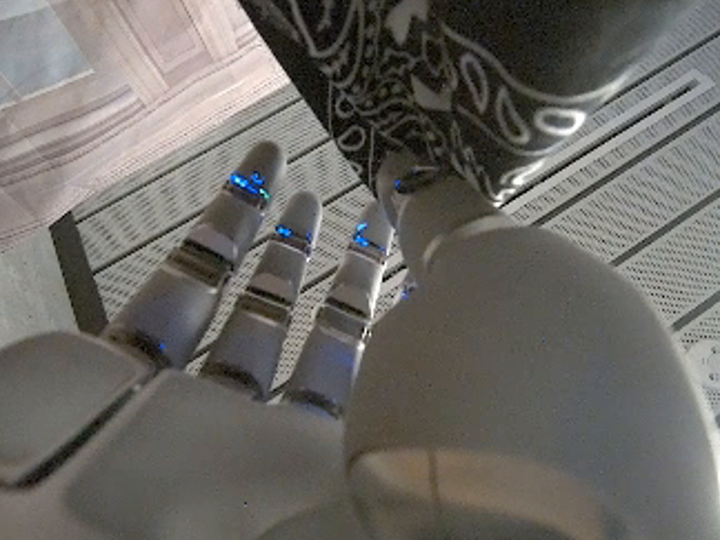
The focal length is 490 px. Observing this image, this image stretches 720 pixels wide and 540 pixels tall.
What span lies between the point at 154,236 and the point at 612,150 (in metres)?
1.366

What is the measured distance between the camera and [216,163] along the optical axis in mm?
1607

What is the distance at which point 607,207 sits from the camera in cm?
134.2

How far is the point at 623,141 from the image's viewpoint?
142.5 centimetres

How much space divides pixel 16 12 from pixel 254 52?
0.243 metres

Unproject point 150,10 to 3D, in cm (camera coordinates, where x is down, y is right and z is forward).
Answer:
(-24.5, -21.5, 51.8)

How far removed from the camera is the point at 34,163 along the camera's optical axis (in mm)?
594

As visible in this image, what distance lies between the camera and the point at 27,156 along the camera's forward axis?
1.929ft

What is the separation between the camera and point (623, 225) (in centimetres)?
131.4

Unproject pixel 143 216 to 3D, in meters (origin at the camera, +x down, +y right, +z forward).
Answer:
(-0.151, -0.673, 1.549)

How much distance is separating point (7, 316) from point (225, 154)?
76.4cm

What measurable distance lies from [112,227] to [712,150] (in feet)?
5.790

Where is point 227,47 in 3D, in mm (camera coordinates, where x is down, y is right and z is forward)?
(-243, -157, 599)

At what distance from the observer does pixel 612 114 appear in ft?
4.823

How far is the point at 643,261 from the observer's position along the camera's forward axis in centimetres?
126.8

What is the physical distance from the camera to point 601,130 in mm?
1451
